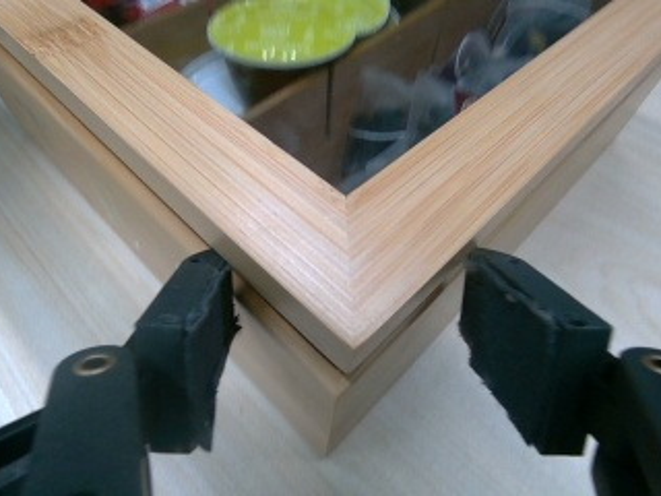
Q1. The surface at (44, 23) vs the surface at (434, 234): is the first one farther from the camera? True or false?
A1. True.

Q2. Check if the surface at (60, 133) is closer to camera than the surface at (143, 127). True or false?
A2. False.

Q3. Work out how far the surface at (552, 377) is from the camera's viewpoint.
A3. 7.1 centimetres.

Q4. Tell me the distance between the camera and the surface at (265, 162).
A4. 9.1 centimetres.

